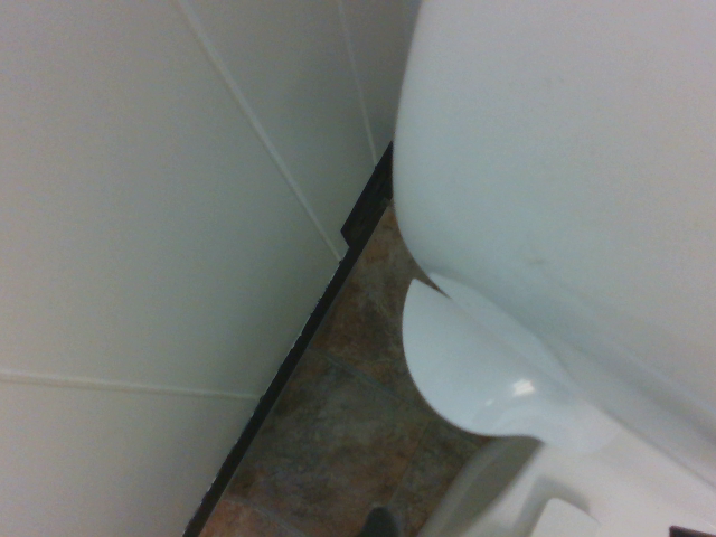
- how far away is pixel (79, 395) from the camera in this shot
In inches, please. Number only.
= 15.8
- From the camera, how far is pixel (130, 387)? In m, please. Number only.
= 0.458
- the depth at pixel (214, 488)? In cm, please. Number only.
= 78.9
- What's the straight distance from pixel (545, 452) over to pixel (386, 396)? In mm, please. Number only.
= 452
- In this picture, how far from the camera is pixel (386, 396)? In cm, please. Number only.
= 93.1
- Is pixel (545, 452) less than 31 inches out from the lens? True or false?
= true
